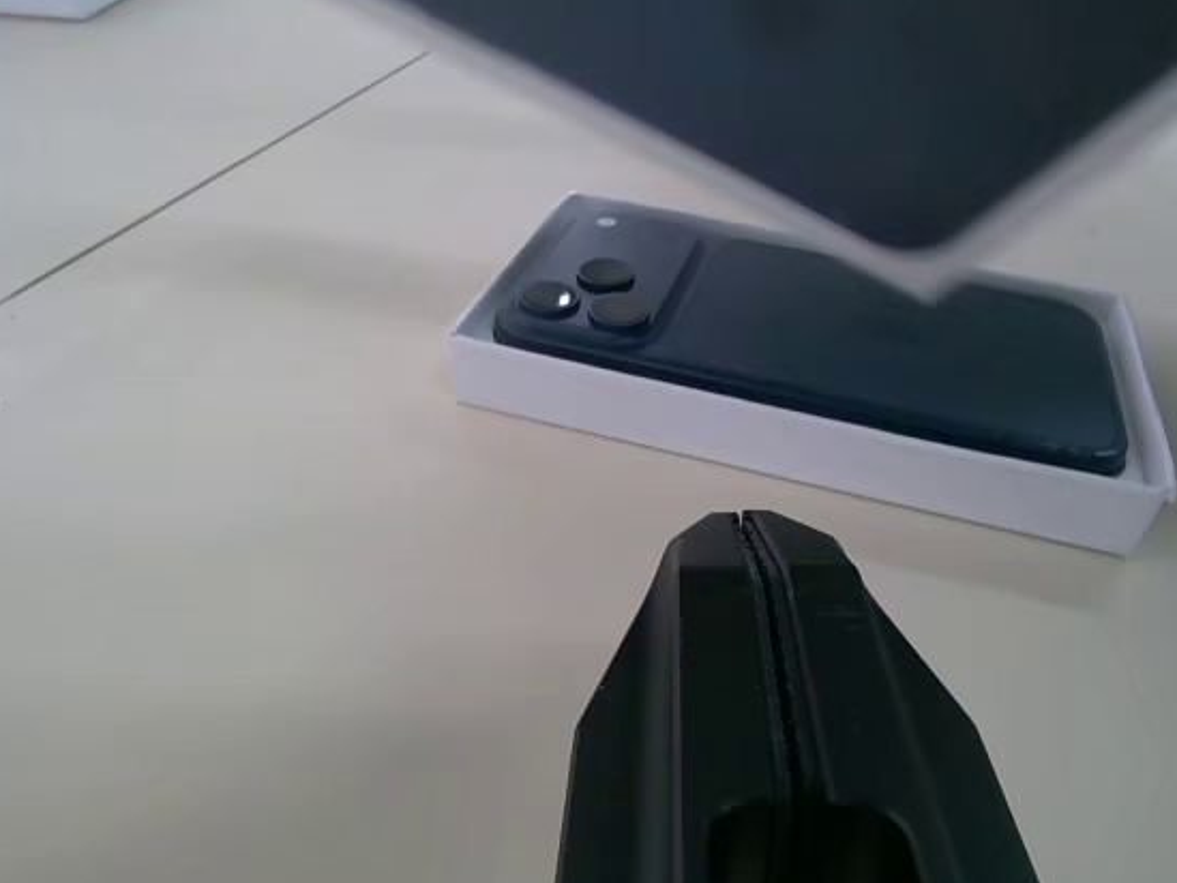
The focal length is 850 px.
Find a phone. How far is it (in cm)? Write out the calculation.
Location: (650, 292)
Edge pixels: (513, 261), (1118, 397)
Size in the image = √((1118 - 513)² + (397 - 261)²) = 620 px
Real size ≈ 14.7 cm
Distance from the camera = focal length × real size / size in the image = 850 × 14.7 / 620 = 20.2 cm
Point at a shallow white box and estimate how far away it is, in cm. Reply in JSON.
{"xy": [1088, 511], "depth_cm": 17.6}
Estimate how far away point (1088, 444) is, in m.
0.174
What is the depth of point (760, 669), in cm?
6.7
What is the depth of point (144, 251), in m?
0.256
